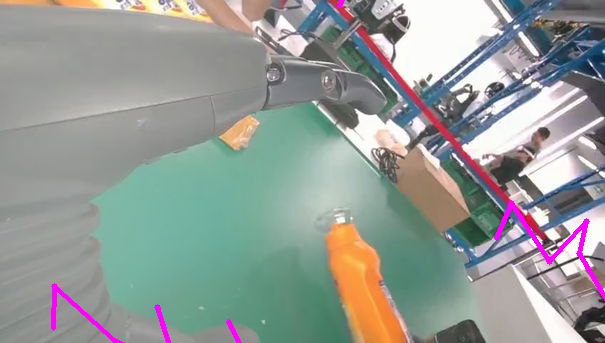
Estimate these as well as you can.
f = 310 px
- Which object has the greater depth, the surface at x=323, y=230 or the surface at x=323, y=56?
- the surface at x=323, y=56
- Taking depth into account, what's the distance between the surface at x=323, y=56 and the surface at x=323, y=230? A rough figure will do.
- 65 cm
